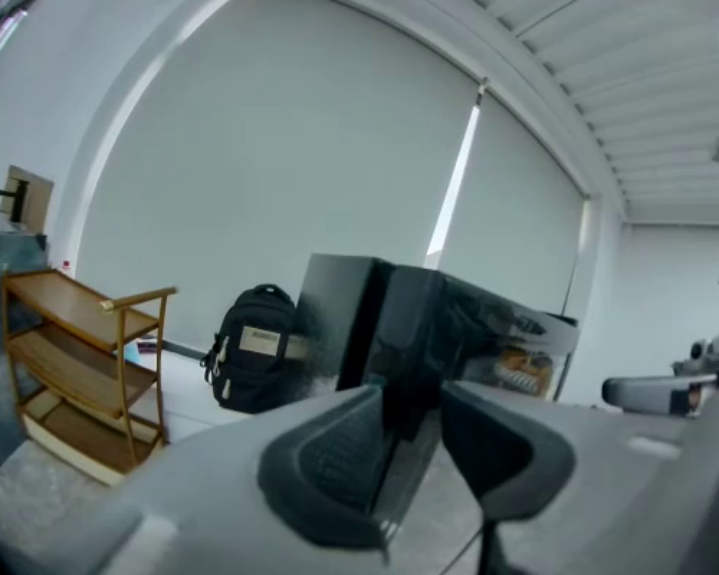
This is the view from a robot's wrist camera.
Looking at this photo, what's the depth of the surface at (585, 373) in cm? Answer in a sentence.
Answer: Its depth is about 181.3cm.
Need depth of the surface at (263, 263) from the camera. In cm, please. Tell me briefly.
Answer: About 99.8cm from the camera.
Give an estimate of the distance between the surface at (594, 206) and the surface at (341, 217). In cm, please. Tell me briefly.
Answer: 301.3cm
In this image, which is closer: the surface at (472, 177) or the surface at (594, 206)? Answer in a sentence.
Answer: The surface at (472, 177) is nearer.
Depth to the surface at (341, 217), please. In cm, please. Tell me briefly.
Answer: Approximately 104.8cm.
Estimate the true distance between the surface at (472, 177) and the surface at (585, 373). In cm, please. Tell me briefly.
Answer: 297.3cm
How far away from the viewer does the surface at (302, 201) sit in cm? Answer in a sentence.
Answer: That's 99.0cm.
